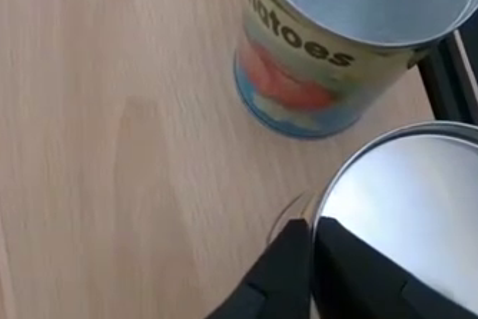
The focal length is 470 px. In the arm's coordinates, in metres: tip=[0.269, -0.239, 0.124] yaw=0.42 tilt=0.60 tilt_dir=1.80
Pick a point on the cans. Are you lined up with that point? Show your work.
Cans: at (364, 10)
Where the gripper would land if lowered straight down: (270, 261)
Gap right in the image ≈ 0.013 m
Gap up in the image ≈ 0.062 m
Image right, in the arm's axes = (cos(yaw), sin(yaw)) = (cos(0.42), sin(0.42)) = (0.913, 0.408)
Image up, in the arm's axes = (-sin(yaw), cos(yaw)) = (-0.408, 0.913)
Move = gap right * image right + gap up * image up = 0.013 * (0.913, 0.408) + 0.062 * (-0.408, 0.913) = (-0.013, 0.062) m
Goal = tip + move = (0.269, -0.239) + (-0.013, 0.062) = (0.256, -0.177) m
Distance to move = sqrt((-0.013)^2 + 0.062^2) = 0.063 m
Lined up (within 0.02 m)? 0.063 >= 0.02, so no
